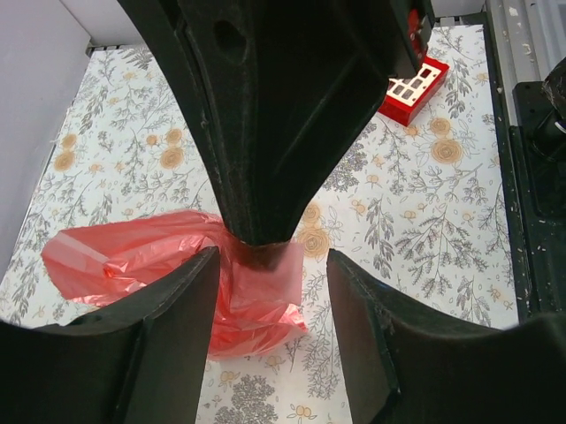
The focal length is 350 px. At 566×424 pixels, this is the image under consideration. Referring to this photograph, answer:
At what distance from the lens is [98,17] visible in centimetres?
66.1

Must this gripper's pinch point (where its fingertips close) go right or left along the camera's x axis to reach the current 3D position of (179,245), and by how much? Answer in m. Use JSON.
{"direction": "left", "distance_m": 0.038}

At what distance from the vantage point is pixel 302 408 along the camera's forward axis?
384 millimetres

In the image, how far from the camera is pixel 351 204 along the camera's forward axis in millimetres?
464

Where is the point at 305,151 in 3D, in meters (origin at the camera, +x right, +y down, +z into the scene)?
(0.010, -0.021, 0.113)

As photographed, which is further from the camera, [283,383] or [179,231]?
[283,383]

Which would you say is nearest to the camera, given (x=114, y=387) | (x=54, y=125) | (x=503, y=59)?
(x=114, y=387)

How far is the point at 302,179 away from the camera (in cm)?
11.8

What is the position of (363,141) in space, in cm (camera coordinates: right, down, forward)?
(12.5, -10.5, 49.6)

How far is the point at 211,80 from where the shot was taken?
89 millimetres

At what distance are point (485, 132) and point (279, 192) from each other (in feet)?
1.524

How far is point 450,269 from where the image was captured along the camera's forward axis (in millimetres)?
409

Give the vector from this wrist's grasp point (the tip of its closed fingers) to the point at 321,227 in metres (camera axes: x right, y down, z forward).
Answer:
(0.061, -0.002, 0.310)

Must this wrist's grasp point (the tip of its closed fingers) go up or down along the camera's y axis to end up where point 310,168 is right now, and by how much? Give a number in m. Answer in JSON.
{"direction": "up", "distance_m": 0.034}

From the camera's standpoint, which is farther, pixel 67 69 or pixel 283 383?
pixel 67 69

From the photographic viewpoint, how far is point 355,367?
3.77 inches

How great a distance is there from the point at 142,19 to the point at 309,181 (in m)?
0.069

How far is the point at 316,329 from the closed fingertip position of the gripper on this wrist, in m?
0.293

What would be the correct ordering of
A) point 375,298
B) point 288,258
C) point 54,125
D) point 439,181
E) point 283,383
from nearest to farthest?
point 375,298, point 288,258, point 283,383, point 439,181, point 54,125

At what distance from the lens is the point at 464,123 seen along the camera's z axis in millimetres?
477

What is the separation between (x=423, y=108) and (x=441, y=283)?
0.830 ft

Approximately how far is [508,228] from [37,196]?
70.2cm

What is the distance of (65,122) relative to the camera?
62.6 cm

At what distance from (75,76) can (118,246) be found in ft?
2.224

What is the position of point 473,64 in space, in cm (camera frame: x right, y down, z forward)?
(29.4, -22.4, 51.0)

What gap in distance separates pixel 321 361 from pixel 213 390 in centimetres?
13.3
